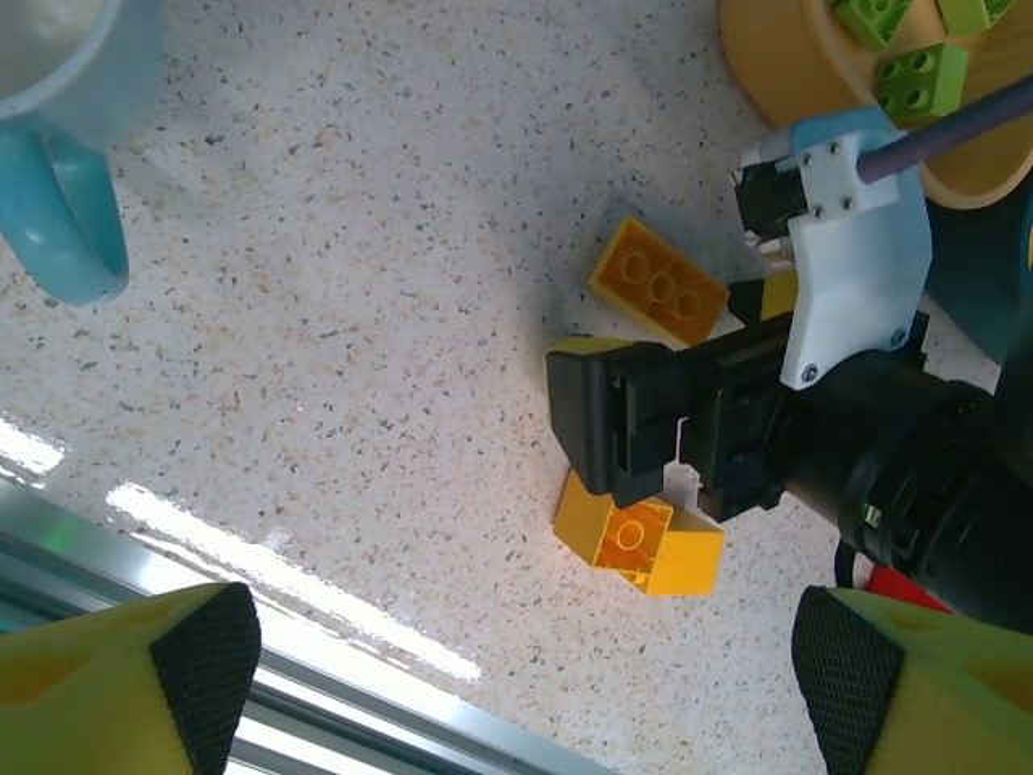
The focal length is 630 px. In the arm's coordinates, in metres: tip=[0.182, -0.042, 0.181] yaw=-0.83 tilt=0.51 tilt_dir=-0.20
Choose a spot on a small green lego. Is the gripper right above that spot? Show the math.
Small green lego: at (920, 89)
Where the gripper would land: (346, 402)
Offset right in the picture ≈ 0.265 m
Offset up in the picture ≈ 0.137 m
Picture right, in the arm's axes = (cos(yaw), sin(yaw)) = (cos(-0.83), sin(-0.83)) = (0.675, -0.738)
Picture up, in the arm's axes = (-sin(yaw), cos(yaw)) = (0.738, 0.675)
Move = offset right * picture right + offset up * picture up = 0.265 * (0.675, -0.738) + 0.137 * (0.738, 0.675) = (0.280, -0.103) m
New position = tip + move = (0.182, -0.042) + (0.280, -0.103) = (0.462, -0.145) m
Length of the move = sqrt(0.280^2 + (-0.103)^2) = 0.298 m
Lined up (within 0.02 m)? 0.298 >= 0.02, so no
